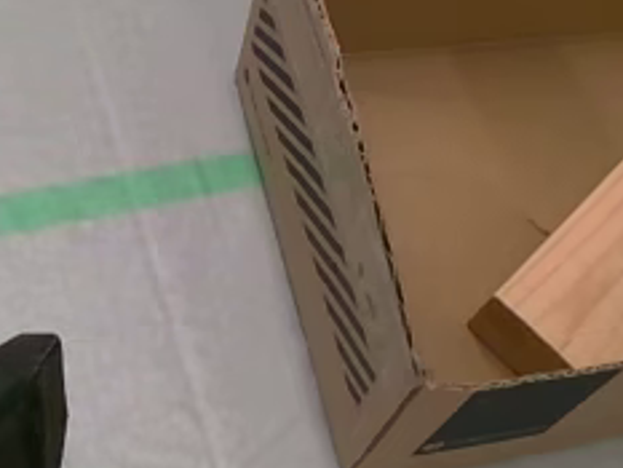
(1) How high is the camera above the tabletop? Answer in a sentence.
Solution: The camera is 38.5 centimetres above the tabletop.
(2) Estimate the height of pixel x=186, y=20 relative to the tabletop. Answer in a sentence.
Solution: Relative to the tabletop, the height of pixel x=186, y=20 is 0.0 centimetres.
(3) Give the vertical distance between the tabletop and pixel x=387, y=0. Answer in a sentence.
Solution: Measured up from the tabletop, pixel x=387, y=0 is at 4.4 centimetres.
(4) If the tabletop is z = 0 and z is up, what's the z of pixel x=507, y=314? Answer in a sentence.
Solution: Pixel x=507, y=314 is 3.4 centimetres above the tabletop.
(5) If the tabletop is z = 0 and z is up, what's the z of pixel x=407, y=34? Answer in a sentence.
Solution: Relative to the tabletop, the height of pixel x=407, y=34 is 1.9 centimetres.
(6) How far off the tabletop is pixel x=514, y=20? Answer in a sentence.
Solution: Measured up from the tabletop, pixel x=514, y=20 is at 2.4 centimetres.
